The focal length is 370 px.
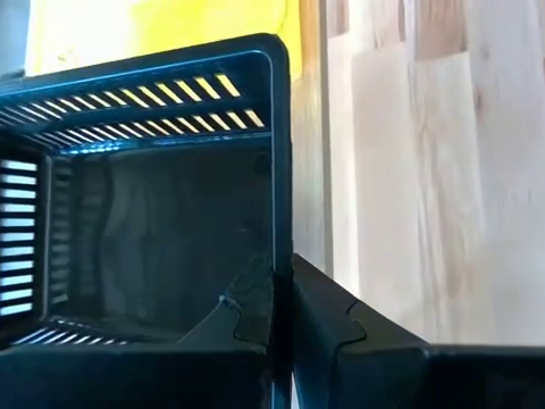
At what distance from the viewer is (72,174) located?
0.21m

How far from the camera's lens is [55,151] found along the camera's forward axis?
0.21m

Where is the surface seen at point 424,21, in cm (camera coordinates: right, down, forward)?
(12.4, -15.1, 31.0)

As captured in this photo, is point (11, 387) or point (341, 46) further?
point (341, 46)

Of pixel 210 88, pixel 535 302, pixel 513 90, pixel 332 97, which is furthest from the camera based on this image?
pixel 332 97

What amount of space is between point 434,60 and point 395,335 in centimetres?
29.7

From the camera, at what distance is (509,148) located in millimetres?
272

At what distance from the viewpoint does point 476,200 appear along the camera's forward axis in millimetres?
277

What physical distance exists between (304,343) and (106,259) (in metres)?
0.15

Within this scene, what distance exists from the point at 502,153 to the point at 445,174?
0.128ft

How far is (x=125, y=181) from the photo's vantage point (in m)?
0.20

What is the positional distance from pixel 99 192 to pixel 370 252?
0.686 feet

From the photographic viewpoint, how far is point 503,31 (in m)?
0.28

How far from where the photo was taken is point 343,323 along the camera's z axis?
0.07 m

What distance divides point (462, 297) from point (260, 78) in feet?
0.76

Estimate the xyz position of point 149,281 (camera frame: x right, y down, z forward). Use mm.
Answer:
(-65, 40, 189)

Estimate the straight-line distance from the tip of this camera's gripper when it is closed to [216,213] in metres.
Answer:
0.08

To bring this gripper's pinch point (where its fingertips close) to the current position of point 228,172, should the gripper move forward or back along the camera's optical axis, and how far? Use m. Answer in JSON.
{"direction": "forward", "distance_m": 0.070}

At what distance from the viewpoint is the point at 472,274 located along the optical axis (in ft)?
0.89

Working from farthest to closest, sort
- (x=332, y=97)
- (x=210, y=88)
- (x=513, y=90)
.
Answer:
(x=332, y=97), (x=513, y=90), (x=210, y=88)

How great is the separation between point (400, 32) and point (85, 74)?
27.7 cm

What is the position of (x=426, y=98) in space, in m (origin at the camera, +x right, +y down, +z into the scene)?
(0.123, -0.085, 0.301)

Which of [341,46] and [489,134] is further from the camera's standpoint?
[341,46]

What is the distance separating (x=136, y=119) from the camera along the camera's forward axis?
161 mm

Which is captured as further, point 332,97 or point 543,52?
point 332,97

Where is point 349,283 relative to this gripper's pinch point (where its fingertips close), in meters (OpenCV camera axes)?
(0.059, 0.045, 0.197)

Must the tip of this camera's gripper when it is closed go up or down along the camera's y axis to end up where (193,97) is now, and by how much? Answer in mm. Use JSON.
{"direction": "up", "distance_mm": 61}
